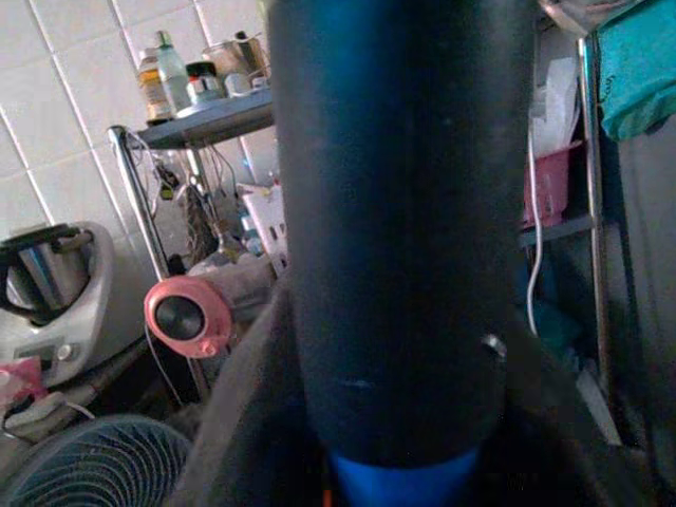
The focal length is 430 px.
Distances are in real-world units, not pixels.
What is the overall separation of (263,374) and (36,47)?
1.497 meters

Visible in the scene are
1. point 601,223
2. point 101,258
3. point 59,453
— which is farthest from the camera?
point 101,258

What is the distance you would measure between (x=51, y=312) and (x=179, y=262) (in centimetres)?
31.3

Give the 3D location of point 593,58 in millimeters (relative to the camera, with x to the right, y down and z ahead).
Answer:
(388, -291, 648)

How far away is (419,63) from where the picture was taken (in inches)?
2.01

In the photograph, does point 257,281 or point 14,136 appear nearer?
point 257,281

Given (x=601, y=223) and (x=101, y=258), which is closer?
(x=601, y=223)

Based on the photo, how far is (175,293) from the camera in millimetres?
794

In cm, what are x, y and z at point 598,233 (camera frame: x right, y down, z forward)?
(46.8, -2.6, 76.7)

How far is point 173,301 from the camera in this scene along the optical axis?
0.796 metres

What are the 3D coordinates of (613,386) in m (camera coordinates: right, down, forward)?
(0.550, 0.278, 0.852)

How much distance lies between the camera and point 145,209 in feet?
2.697

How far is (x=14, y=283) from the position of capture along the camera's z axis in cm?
91.0

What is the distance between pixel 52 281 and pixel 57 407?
299 mm

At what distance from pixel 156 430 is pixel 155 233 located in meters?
0.385

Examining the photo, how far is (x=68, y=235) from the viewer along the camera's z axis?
1.016 metres

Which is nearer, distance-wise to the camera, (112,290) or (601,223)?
(601,223)

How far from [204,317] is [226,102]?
0.401 m

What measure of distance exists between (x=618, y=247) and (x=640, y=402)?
12.94 inches

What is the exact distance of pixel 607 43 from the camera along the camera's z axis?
24.29 inches

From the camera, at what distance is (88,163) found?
122.6 centimetres

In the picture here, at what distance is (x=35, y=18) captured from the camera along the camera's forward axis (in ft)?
3.786

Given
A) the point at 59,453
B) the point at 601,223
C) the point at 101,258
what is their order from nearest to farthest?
the point at 59,453 < the point at 601,223 < the point at 101,258
